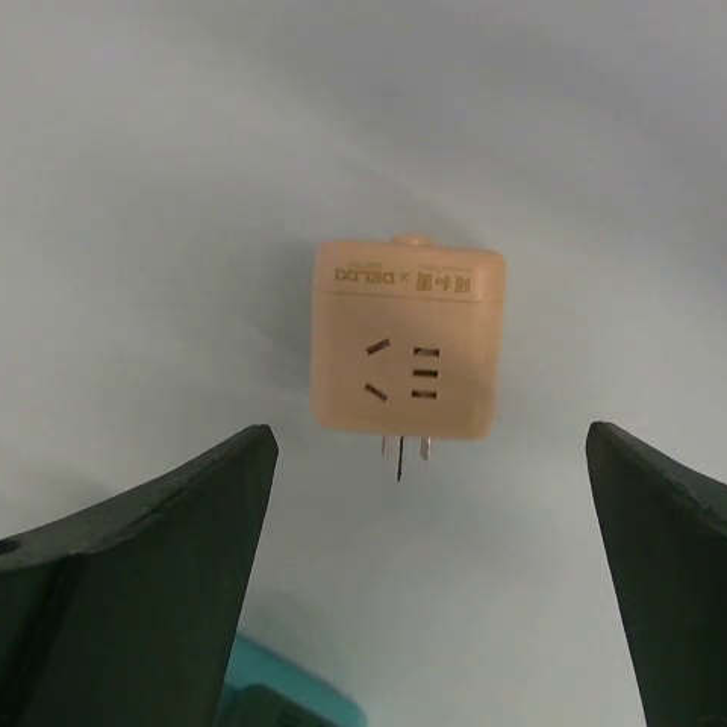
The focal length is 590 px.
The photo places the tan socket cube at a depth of 17 cm.
